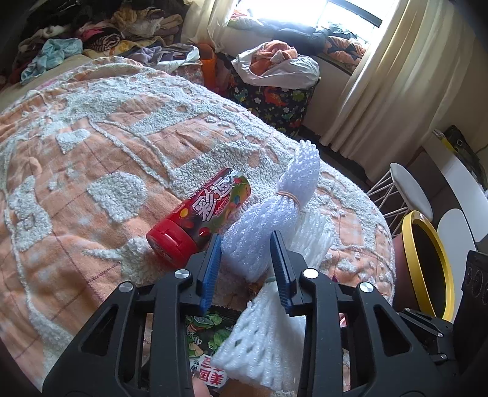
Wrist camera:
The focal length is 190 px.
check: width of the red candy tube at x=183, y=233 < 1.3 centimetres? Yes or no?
no
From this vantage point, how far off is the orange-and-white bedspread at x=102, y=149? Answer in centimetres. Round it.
Its depth is about 15 centimetres.
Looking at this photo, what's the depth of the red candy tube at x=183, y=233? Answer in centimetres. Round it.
The camera is 11 centimetres from the red candy tube at x=183, y=233.
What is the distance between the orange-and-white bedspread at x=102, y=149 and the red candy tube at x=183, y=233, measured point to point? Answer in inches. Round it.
I get 6 inches.
